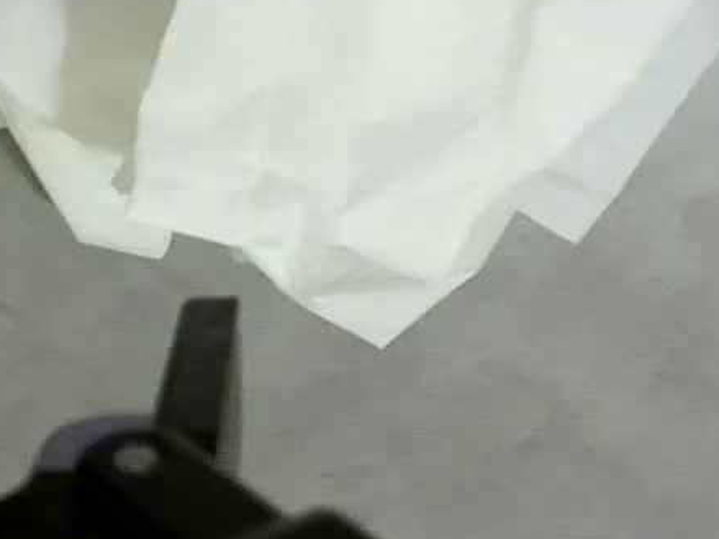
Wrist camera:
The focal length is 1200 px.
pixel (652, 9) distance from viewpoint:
358 mm
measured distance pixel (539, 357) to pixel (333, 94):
176 mm
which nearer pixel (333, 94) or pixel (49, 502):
pixel (49, 502)
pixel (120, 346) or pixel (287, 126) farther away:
pixel (120, 346)
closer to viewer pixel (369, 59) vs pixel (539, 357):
pixel (369, 59)
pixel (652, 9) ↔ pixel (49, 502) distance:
287 mm
